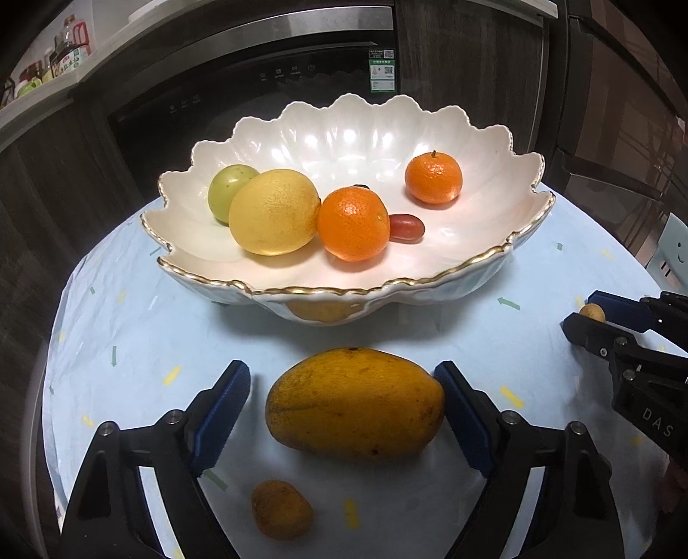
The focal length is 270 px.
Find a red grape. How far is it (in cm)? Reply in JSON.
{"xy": [406, 226], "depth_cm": 16.4}
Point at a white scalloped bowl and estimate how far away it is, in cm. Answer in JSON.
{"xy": [473, 275], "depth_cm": 8.5}
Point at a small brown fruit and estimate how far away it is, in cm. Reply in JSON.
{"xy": [282, 510], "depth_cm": 7.3}
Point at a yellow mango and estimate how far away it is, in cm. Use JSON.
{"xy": [355, 402], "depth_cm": 8.8}
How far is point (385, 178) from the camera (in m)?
0.229
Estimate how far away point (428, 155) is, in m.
0.177
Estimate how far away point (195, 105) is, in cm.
34.4
